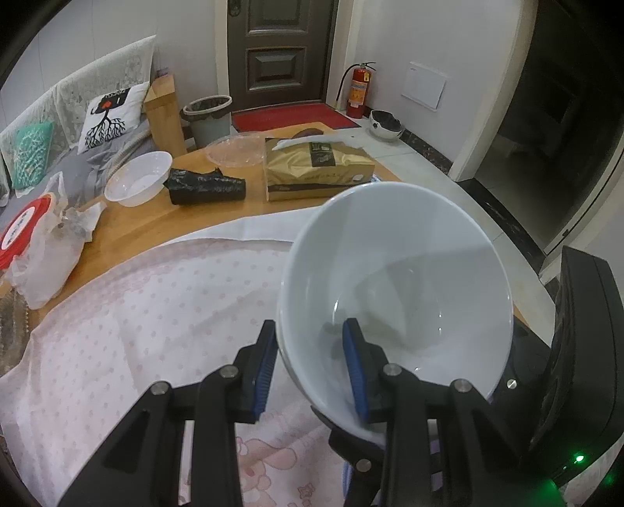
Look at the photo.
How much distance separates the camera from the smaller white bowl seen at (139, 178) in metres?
~0.357 m
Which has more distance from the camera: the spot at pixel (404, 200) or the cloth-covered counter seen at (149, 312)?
the cloth-covered counter seen at (149, 312)
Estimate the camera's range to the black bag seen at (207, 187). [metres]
~0.309 m
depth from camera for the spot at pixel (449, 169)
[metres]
~1.282 m
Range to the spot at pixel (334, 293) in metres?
~0.140 m
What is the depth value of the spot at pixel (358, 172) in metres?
~0.322 m
